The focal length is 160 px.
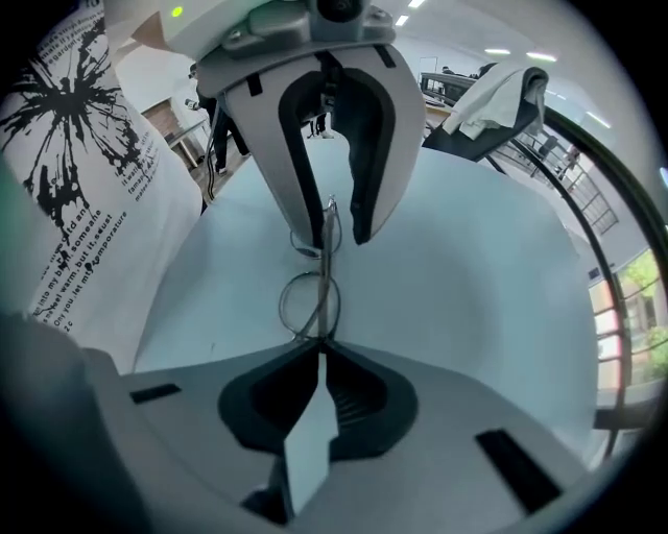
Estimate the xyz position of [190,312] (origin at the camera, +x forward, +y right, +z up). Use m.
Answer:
(0.141, -0.155, -0.053)

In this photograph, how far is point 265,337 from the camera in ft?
0.413

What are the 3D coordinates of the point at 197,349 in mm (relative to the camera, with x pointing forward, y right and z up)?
(122, -132, -86)

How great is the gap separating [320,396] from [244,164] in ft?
1.313

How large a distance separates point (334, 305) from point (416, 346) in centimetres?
7.8

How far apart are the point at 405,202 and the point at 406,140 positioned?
13.1cm

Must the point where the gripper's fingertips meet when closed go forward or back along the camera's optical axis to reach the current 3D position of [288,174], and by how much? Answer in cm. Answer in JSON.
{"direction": "back", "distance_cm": 3.2}

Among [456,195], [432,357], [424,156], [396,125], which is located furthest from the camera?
[424,156]

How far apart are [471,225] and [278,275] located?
244 mm

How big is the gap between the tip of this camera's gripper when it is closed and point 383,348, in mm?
54

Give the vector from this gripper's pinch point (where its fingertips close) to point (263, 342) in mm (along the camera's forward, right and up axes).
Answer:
(17, -48, -14)

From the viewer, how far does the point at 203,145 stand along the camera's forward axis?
1951 mm

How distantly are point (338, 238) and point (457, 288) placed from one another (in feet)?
0.434

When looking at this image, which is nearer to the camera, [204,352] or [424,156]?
[204,352]

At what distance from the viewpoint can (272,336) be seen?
0.126 metres

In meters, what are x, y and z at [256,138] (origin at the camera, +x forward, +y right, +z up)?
(0.063, -0.036, 0.065)

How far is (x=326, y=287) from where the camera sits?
0.141m

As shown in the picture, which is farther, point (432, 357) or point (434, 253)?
point (434, 253)

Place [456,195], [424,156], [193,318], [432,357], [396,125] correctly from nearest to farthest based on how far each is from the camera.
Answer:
1. [396,125]
2. [432,357]
3. [193,318]
4. [456,195]
5. [424,156]

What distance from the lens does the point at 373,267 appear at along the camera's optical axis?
0.147 metres

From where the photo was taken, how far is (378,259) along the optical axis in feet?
0.493

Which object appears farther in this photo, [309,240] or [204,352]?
[204,352]

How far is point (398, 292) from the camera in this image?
13.3 centimetres

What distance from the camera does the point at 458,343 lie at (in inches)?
4.15

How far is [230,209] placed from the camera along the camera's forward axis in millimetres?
209

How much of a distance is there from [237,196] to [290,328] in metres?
0.221

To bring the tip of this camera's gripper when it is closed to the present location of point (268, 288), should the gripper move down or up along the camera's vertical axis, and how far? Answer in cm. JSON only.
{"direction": "up", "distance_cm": 3.1}
